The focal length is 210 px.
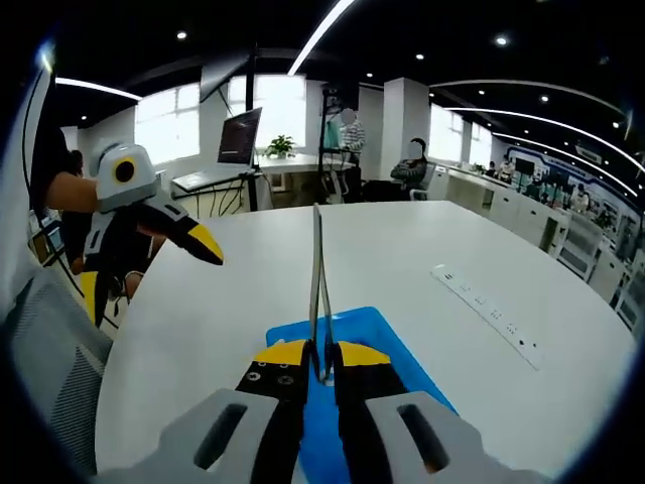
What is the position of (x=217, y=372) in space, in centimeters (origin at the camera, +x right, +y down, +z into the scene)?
(-11.9, 14.1, 18.6)

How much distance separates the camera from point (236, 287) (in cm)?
32.4

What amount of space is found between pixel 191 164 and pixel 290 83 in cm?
256.7

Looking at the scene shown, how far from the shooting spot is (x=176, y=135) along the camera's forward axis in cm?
308.2

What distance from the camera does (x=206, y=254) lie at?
18.1 cm

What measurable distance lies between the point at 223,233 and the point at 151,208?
347 mm

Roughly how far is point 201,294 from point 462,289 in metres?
0.452

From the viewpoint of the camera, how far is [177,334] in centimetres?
22.2

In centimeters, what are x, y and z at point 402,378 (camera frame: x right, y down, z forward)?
(7.7, 12.8, 16.7)

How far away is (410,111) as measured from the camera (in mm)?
3219

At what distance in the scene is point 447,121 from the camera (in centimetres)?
404.3

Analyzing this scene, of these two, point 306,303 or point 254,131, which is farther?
point 254,131

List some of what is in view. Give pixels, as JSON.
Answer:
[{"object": "tweezers", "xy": [319, 282]}]

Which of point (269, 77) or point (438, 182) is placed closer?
point (438, 182)

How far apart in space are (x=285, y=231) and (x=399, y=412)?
50.1 cm

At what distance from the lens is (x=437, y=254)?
0.439 metres

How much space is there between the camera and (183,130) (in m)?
3.101
